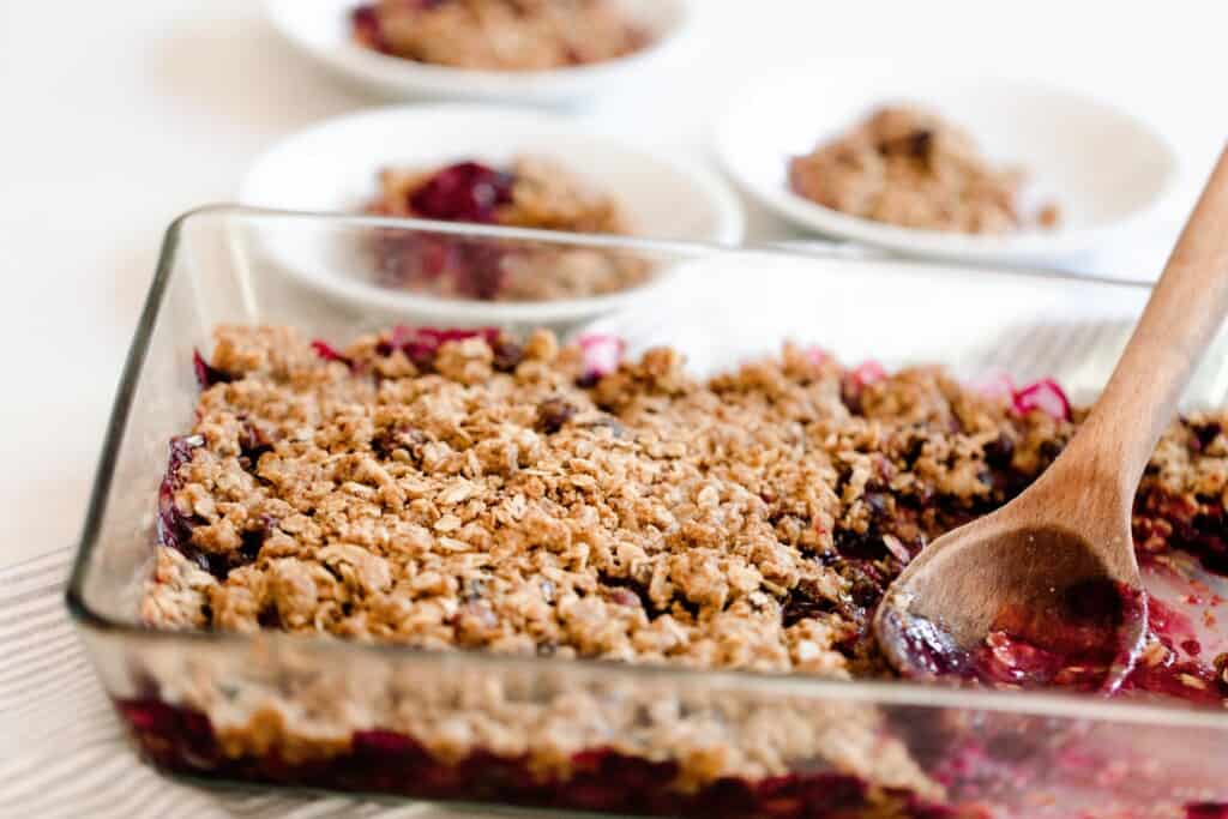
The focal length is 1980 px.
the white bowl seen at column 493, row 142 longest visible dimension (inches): 6
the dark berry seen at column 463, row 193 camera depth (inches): 25
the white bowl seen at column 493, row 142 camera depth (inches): 26
